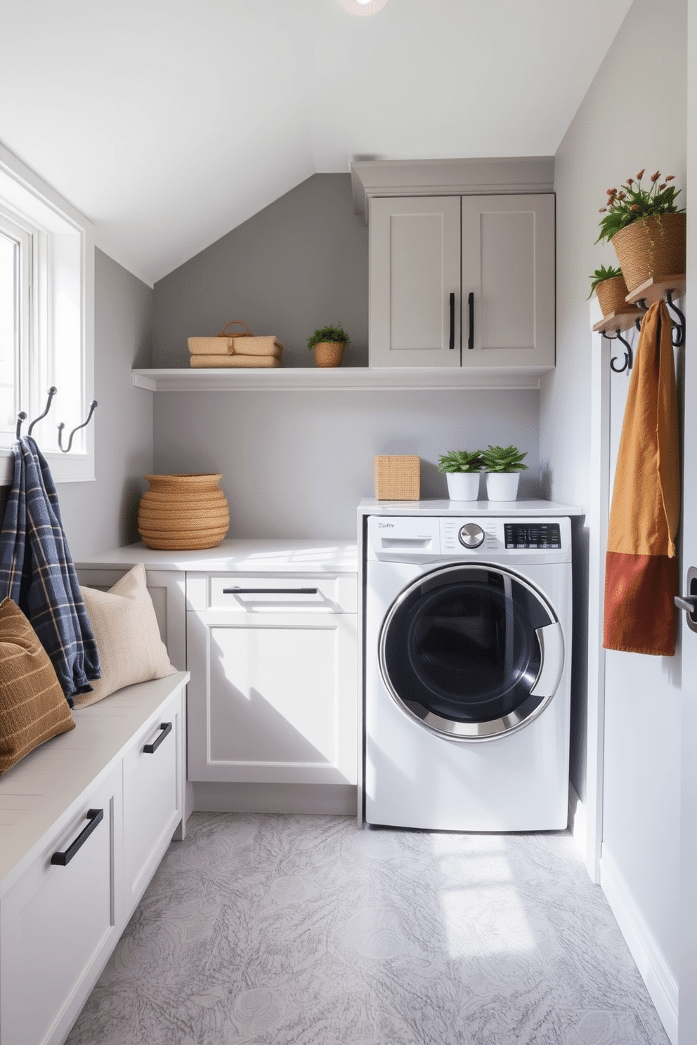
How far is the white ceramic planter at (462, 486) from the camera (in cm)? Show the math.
Endpoints: (447, 485), (479, 485)
Actual size ≈ 11.7 cm
Apparent size = 479 - 447 = 32 px
Focal length ≈ 690 px
Distance from the camera = focal length · actual size / apparent size = 690 · 11.7 / 32 = 252.3 cm
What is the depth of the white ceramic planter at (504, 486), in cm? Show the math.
Endpoints: (486, 485), (518, 485)
Actual size ≈ 11.9 cm
Apparent size = 518 - 486 = 32 px
Distance from the camera = focal length · actual size / apparent size = 690 · 11.9 / 32 = 256.6 cm
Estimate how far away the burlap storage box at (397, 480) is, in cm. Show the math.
Endpoints: (374, 477), (419, 477)
Actual size ≈ 17.7 cm
Apparent size = 419 - 374 = 45 px
Distance from the camera = focal length · actual size / apparent size = 690 · 17.7 / 45 = 271.4 cm
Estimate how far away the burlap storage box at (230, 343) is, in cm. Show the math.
Endpoints: (187, 345), (282, 345)
Actual size ≈ 37.1 cm
Apparent size = 282 - 187 = 95 px
Distance from the camera = focal length · actual size / apparent size = 690 · 37.1 / 95 = 269.5 cm
